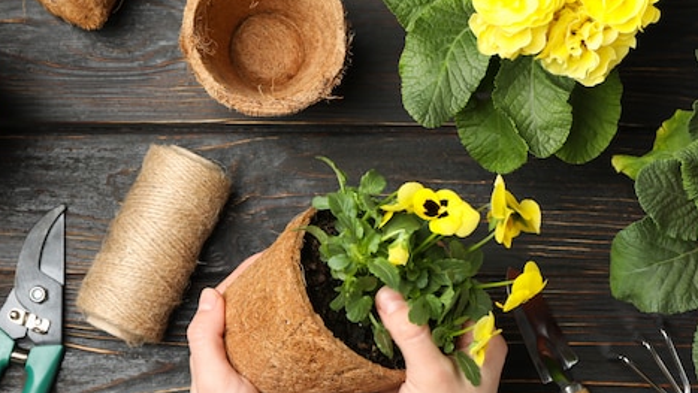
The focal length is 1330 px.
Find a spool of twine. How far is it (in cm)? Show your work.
Position in the image: (153, 245)
Edge pixels: (111, 333), (196, 156)
Size in the image = √((196 − 111)² + (333 − 156)²) = 196 px
Real size ≈ 12.9 cm
Depth = focal length × real size / size in the image = 1330 × 12.9 / 196 = 87.5 cm
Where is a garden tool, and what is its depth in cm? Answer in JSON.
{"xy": [2, 347], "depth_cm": 87.8}
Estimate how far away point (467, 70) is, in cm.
79.9
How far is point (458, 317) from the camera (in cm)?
74.4
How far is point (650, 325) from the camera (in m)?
0.911
